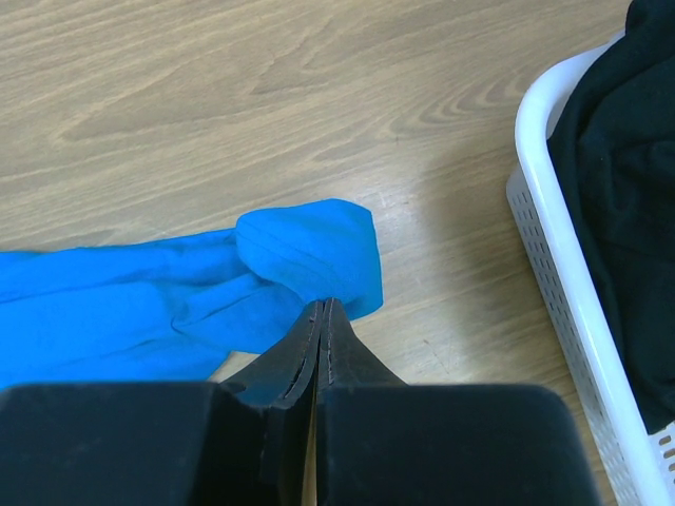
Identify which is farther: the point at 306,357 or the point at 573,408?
the point at 573,408

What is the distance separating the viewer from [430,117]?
29.5cm

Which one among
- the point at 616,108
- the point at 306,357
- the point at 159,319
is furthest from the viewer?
the point at 159,319

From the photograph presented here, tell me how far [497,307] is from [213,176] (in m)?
0.218

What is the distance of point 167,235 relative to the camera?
28.3 cm

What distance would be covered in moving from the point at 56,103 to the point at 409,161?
0.809ft

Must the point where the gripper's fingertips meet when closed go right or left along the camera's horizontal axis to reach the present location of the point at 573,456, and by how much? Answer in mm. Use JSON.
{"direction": "right", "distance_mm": 22}

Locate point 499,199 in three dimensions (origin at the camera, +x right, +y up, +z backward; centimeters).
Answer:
(11.4, 4.0, -29.6)

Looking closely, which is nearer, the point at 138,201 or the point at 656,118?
the point at 656,118

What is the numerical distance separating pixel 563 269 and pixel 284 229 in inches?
5.83

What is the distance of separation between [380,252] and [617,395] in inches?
6.18

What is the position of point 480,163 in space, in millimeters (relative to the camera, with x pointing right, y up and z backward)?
(100, 66, -296)

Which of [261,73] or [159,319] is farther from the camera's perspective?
[261,73]

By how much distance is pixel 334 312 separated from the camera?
128mm

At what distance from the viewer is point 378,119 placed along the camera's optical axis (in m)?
0.293

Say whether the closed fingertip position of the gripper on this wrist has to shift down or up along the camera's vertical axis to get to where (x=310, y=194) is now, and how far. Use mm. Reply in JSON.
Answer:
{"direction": "up", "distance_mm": 62}

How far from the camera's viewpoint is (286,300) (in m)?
0.260

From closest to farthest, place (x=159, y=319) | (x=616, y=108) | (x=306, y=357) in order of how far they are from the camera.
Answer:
(x=306, y=357)
(x=616, y=108)
(x=159, y=319)

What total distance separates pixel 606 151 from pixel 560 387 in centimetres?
17.9

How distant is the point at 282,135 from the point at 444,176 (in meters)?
0.117

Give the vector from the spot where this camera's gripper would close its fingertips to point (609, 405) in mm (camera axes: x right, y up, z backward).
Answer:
(126, -48, -36)

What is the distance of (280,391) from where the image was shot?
0.071 meters

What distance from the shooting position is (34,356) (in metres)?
0.256

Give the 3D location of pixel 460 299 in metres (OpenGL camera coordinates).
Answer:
(0.084, -0.031, -0.292)

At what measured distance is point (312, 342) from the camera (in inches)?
4.02

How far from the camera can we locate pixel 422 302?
0.952ft

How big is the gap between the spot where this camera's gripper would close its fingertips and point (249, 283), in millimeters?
125
